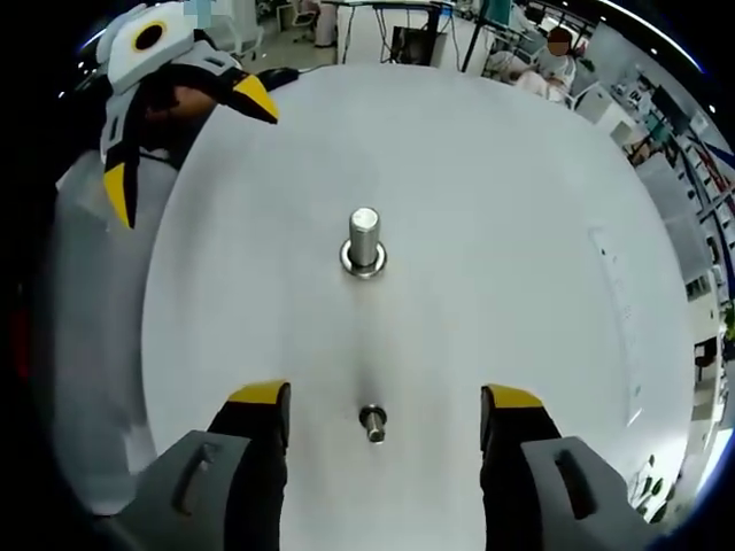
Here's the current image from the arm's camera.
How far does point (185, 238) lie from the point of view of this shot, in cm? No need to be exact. I'd estimate 20 centimeters.
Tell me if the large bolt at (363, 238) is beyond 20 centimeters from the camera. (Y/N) N
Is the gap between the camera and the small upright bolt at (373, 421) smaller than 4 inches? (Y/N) N
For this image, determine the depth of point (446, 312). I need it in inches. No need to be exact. Roughly 8 inches.
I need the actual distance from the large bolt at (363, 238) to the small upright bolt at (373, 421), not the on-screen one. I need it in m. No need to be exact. I get 0.12 meters.
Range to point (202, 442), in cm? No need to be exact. It's about 4 centimeters away.
